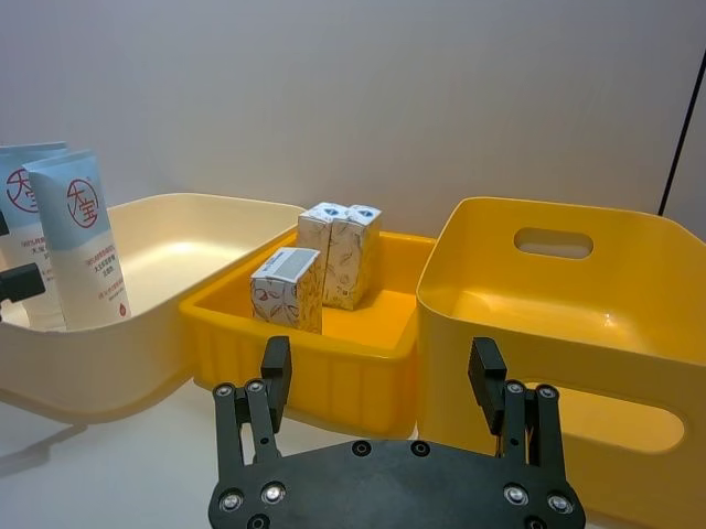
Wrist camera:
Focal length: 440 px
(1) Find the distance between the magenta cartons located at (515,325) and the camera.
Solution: I can't find the magenta cartons in this picture.
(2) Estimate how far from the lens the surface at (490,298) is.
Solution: 49.6 centimetres
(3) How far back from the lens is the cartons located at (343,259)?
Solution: 44.2 centimetres
